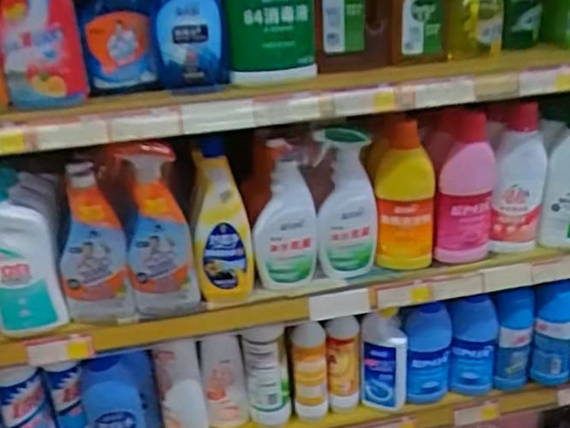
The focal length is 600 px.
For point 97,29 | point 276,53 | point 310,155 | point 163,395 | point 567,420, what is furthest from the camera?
point 567,420

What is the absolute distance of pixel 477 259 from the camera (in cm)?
99.4

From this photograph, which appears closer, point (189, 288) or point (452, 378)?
point (189, 288)

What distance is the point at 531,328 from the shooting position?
1080 mm

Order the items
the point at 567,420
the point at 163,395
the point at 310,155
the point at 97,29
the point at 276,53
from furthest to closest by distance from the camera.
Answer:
the point at 567,420
the point at 163,395
the point at 310,155
the point at 276,53
the point at 97,29

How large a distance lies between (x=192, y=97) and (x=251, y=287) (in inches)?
12.40

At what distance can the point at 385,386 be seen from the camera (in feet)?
3.566

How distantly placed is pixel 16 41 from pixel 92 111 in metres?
0.118

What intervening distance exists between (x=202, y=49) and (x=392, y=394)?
2.309 feet

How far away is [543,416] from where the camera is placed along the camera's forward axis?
4.164 feet

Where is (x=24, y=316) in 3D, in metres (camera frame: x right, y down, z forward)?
(-0.374, 0.147, 0.856)

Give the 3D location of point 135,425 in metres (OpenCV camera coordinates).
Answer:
(-0.257, 0.364, 1.029)

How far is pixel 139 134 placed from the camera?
762 mm

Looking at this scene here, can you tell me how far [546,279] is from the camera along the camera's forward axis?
99.2 centimetres

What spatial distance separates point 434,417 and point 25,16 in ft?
3.105

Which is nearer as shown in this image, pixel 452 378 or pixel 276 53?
pixel 276 53

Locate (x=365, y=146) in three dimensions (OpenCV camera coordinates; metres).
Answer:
(0.120, -0.099, 0.884)

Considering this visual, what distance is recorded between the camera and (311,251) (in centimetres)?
93.4

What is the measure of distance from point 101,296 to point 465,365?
66.7 centimetres

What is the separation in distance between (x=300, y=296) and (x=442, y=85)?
15.10 inches

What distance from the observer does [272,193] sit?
89.0 cm

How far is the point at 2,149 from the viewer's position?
721 mm

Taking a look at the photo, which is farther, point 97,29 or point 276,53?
point 276,53
